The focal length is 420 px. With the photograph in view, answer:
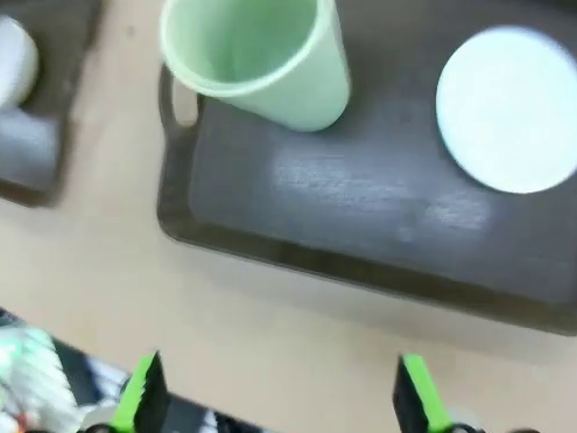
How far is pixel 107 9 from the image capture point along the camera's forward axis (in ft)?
1.347

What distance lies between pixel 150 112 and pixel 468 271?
325 millimetres

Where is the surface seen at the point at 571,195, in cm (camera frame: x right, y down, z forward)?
(23.2, -2.1, 29.4)

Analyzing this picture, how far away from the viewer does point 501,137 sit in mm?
262

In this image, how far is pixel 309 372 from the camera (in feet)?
1.179

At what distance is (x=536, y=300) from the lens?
0.301m

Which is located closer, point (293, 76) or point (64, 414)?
point (293, 76)

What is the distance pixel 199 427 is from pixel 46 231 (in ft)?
1.129

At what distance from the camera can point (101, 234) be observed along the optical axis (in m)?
0.418

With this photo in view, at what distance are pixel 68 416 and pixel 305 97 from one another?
709 mm

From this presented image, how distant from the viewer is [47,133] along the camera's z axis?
0.433m

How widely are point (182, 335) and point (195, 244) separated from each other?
0.101m

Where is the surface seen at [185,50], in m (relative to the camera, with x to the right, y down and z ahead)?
(-0.054, -0.090, 0.212)

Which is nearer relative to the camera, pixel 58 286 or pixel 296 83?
pixel 296 83

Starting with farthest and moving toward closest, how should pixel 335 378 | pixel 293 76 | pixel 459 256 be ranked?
pixel 335 378 → pixel 459 256 → pixel 293 76

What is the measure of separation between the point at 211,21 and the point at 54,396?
71.4 centimetres

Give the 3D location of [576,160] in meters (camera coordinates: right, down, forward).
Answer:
(0.197, -0.041, 0.242)

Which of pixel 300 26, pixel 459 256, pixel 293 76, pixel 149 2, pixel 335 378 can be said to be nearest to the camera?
pixel 293 76

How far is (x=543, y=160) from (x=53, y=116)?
48.5cm

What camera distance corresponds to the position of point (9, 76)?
38.7cm

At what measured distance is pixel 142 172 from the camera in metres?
0.400

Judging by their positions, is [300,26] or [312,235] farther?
[312,235]

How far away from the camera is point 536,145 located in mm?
255
